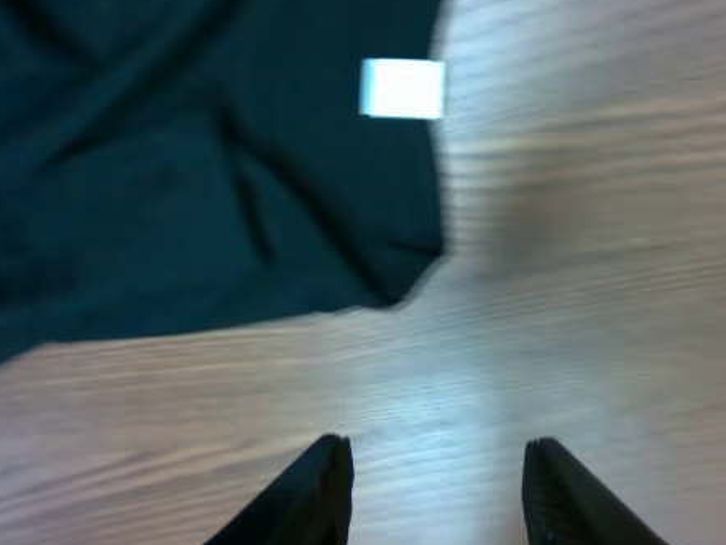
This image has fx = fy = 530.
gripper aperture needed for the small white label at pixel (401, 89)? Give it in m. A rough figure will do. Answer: My estimate is 0.03 m.
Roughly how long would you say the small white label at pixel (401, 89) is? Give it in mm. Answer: 40 mm end to end.
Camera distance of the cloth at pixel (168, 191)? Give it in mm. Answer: Roughly 292 mm.
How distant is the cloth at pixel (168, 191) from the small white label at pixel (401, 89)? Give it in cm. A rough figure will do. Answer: Close to 14 cm.
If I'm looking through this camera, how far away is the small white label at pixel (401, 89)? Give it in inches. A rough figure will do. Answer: Approximately 10 in.
